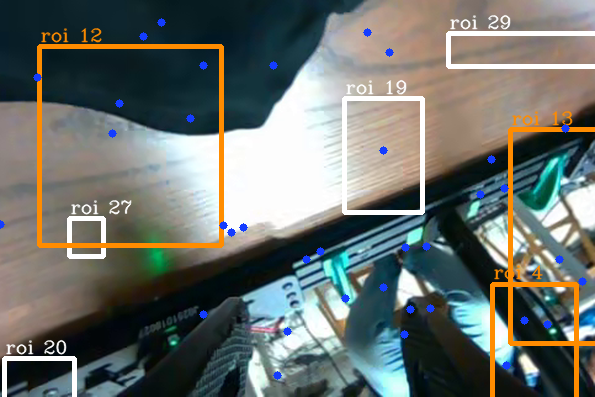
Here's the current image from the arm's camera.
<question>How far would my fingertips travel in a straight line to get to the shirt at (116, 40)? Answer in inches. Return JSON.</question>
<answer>{"estimate_in": 5.2}</answer>
